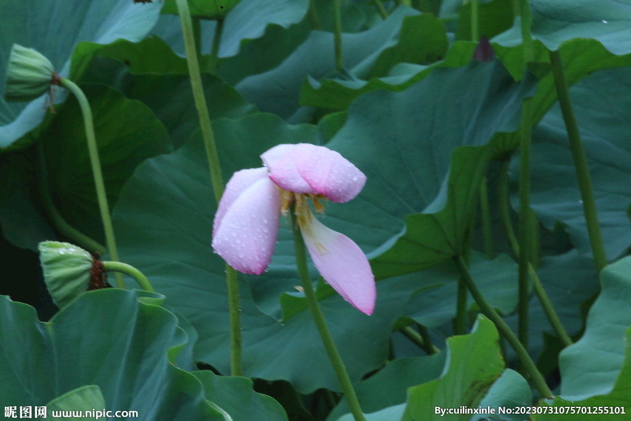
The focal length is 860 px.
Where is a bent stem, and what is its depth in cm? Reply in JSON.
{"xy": [580, 163], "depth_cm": 110.6}
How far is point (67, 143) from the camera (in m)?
1.27
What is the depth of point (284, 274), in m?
1.05
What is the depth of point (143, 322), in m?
0.86
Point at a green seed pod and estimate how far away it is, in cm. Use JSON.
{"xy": [65, 270], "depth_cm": 88.2}
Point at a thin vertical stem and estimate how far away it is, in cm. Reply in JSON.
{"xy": [523, 222], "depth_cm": 115.4}
